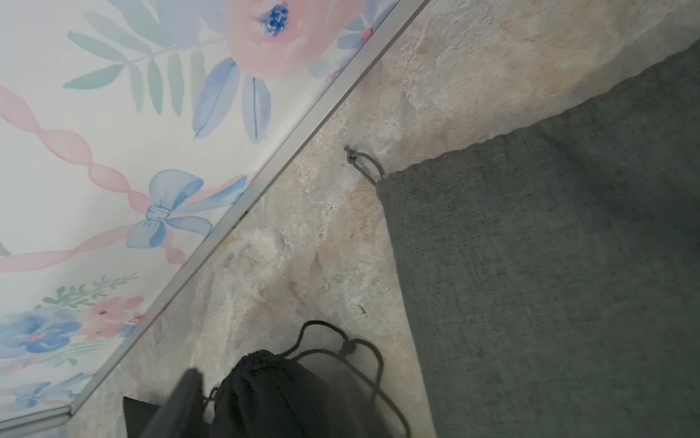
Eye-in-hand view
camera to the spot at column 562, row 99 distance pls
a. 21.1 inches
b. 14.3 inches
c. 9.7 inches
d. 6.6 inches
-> c
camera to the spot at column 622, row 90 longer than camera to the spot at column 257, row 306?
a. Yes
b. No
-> b
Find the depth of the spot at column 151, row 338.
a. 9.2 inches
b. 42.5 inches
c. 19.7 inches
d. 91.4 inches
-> c
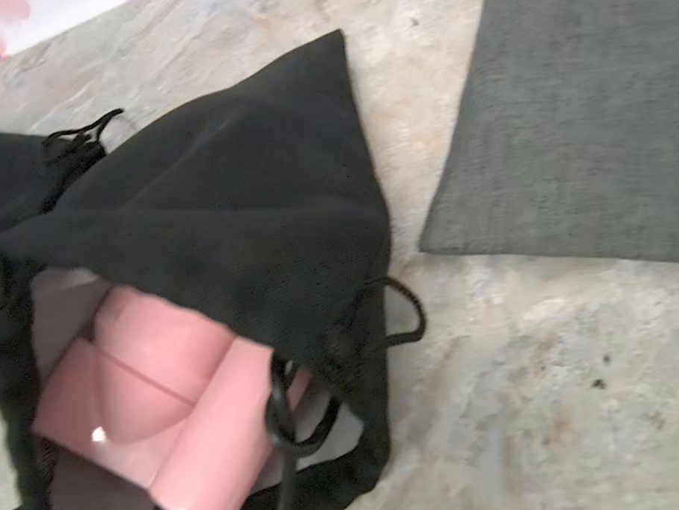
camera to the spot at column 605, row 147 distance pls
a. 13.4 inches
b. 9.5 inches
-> b
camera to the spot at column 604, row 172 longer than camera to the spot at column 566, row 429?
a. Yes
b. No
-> a
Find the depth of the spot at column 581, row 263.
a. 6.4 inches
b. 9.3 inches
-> b
